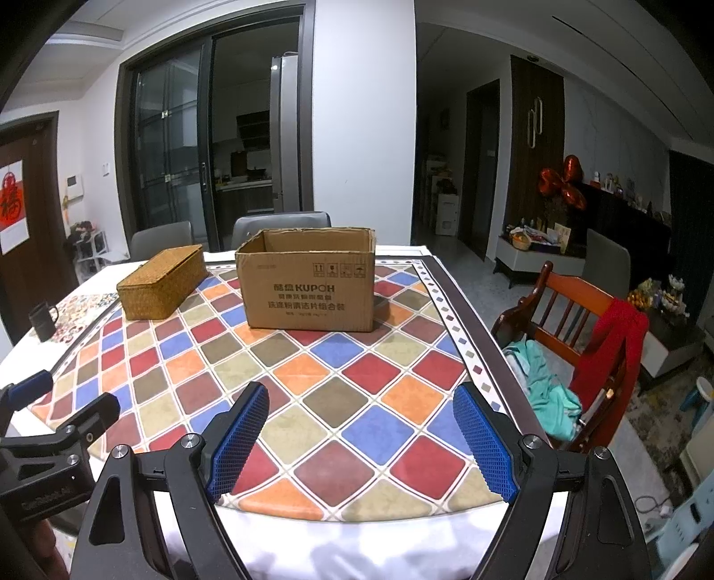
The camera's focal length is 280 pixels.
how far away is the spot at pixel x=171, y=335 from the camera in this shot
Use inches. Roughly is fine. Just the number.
18
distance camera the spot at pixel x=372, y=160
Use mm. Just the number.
1430
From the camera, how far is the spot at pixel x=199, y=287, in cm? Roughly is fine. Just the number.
66
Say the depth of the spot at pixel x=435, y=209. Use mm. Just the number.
3561
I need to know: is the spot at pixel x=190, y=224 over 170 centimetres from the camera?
no
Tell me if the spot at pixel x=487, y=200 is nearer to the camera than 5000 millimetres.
yes
